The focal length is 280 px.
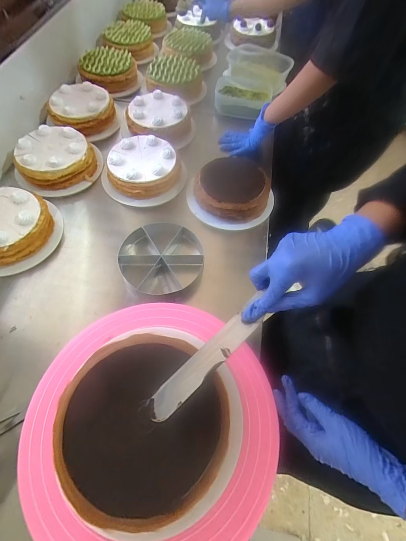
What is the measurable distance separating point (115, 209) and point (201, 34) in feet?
2.68

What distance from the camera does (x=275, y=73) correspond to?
95.4 centimetres

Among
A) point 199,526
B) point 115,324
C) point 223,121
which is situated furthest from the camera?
point 223,121

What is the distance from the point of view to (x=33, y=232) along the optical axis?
55.7 cm

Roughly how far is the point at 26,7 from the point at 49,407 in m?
0.99

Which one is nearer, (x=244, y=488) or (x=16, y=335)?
(x=244, y=488)

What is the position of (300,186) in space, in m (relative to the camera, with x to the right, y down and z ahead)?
(0.291, -0.249, 0.819)

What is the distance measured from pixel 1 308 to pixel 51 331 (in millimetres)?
117

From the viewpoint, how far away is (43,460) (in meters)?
0.31

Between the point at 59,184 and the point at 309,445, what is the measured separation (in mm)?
716

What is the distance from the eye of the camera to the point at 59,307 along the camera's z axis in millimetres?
529

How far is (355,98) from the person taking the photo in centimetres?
55.3

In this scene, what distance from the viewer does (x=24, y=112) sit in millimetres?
726

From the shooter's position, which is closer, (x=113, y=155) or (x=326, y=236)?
(x=326, y=236)

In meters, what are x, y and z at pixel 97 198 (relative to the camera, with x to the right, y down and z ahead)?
(-0.264, -0.181, 0.688)

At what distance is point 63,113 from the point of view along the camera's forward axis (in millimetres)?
732

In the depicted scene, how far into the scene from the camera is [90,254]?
0.60 meters

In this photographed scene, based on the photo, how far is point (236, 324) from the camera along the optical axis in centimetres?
33.4

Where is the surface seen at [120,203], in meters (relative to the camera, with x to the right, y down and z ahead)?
(-0.202, -0.165, 0.675)

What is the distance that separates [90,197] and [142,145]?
185mm

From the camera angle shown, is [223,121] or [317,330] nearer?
[317,330]

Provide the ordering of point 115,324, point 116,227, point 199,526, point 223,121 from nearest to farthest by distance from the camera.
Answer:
point 199,526 → point 115,324 → point 116,227 → point 223,121

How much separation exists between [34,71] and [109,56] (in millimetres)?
288
